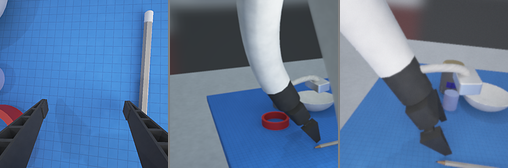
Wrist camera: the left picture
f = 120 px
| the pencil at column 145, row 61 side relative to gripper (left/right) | right |
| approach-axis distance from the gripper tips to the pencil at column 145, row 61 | 0.025 meters |
